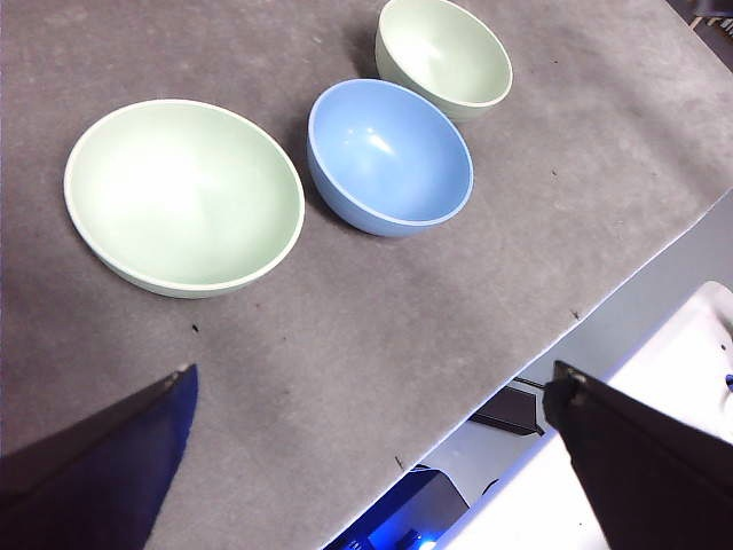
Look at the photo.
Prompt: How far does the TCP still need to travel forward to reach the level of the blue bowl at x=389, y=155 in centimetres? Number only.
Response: 34.8

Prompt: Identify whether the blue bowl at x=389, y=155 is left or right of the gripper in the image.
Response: right

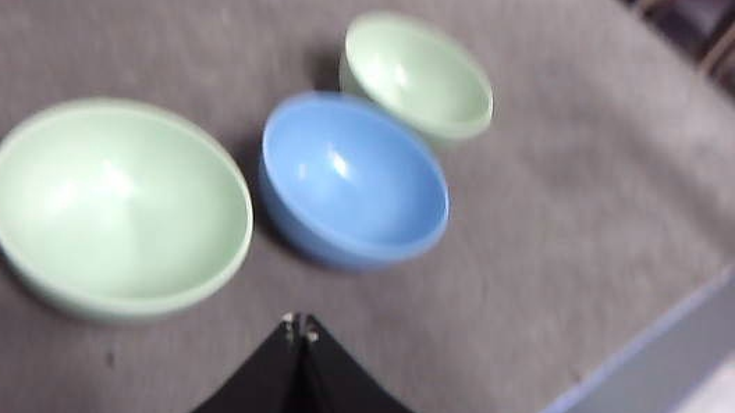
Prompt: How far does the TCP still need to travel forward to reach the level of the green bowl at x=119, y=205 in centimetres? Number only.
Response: 24.7

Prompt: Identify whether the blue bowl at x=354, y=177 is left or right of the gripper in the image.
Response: right

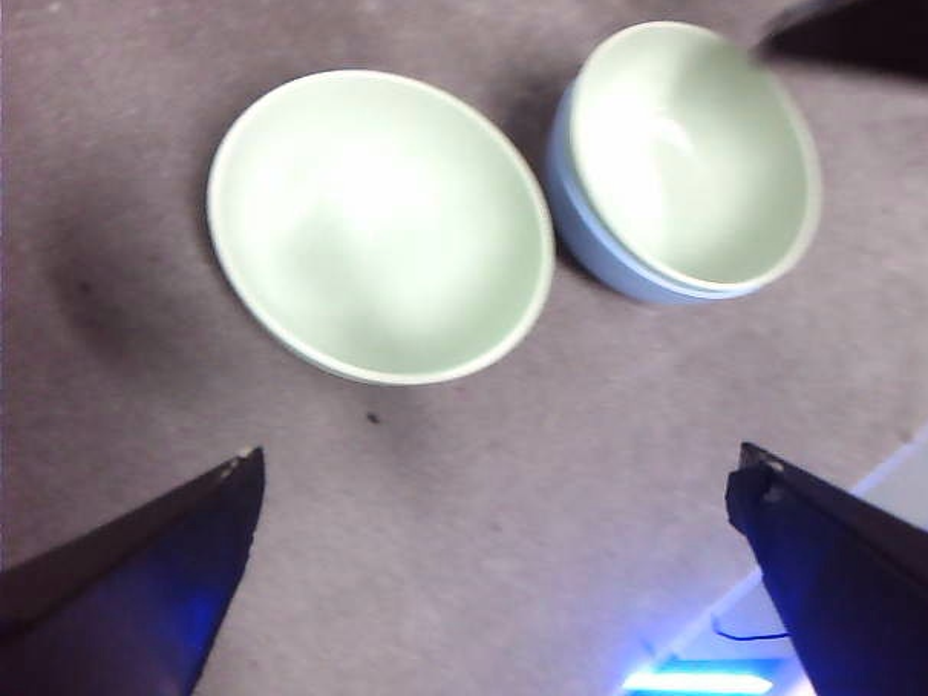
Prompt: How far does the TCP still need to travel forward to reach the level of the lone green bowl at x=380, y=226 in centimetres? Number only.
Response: 21.0

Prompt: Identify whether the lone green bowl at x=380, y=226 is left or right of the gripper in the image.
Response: left

